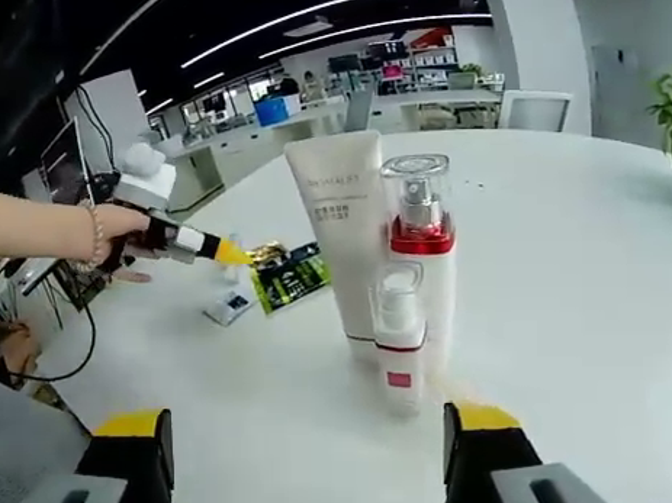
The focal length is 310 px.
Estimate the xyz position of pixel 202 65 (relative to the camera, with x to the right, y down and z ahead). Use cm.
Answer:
(-230.6, -345.1, 443.2)

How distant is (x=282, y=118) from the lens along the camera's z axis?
2662mm

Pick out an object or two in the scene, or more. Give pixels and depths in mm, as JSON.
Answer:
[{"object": "pump bottle", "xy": [415, 267], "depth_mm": 155}, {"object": "white tube", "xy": [340, 241], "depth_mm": 196}, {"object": "small bottle", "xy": [399, 348], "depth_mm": 160}]

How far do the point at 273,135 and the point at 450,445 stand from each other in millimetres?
2739

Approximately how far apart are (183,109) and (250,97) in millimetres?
1264

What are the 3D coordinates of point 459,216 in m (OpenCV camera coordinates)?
(0.188, -0.055, 0.438)

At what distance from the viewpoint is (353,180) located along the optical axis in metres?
0.175

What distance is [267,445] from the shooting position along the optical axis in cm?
19.7

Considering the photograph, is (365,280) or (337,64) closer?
(365,280)

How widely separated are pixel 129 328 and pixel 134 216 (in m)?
0.204

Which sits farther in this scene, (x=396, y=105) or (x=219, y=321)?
(x=396, y=105)

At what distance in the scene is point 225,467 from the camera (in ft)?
0.596

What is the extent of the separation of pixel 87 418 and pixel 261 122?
2.857 m

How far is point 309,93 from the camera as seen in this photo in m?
4.720

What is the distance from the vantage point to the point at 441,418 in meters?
0.190

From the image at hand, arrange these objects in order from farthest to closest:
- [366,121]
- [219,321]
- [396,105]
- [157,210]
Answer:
[396,105], [366,121], [219,321], [157,210]

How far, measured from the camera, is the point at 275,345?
29.3 cm

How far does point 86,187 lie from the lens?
0.488 m
